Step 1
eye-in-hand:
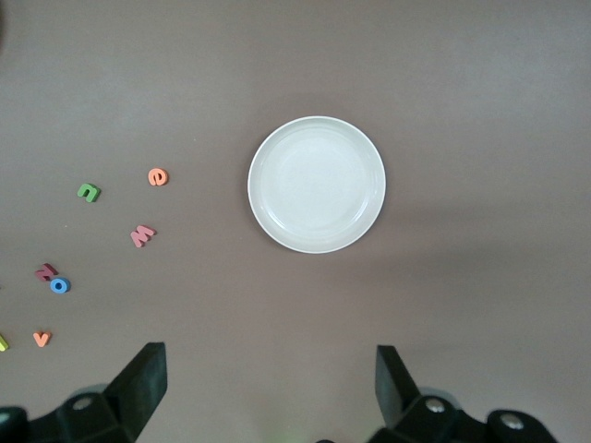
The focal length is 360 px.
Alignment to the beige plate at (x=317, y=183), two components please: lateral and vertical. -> 4.3 cm to the right and 7.5 cm up should do it.
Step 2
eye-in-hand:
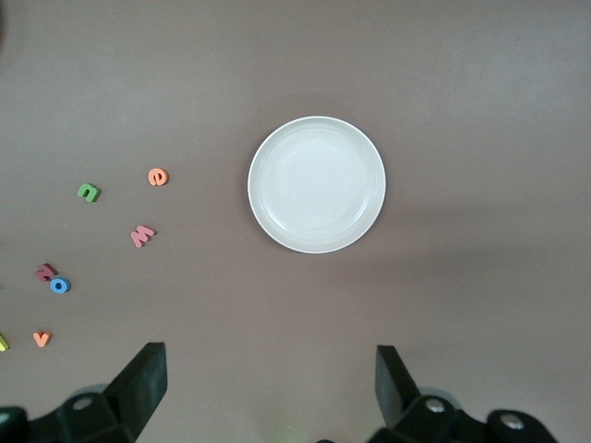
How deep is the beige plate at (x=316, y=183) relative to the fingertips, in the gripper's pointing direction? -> 38.0 cm more.
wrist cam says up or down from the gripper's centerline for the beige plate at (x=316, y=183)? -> Up from the camera's view.
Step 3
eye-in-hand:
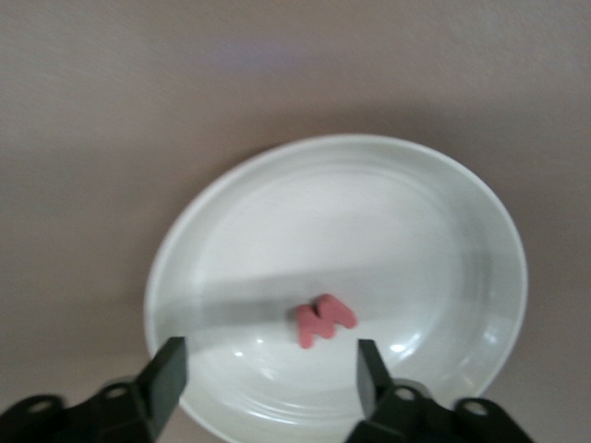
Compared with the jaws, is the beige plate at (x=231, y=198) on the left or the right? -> Looks like left.
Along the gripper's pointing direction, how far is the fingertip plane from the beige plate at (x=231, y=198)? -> Around 1.2 cm to go.
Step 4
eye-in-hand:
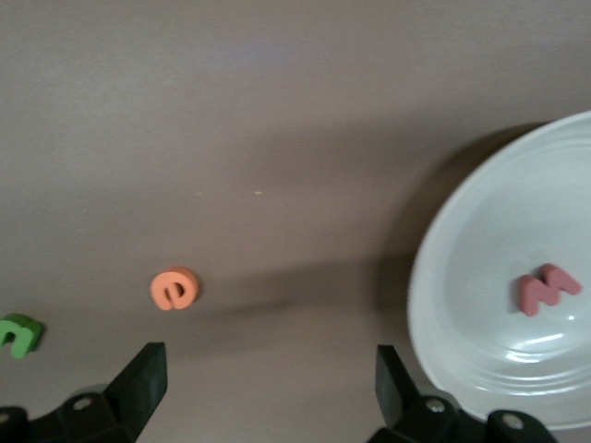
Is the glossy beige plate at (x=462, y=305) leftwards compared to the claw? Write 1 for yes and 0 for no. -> 0
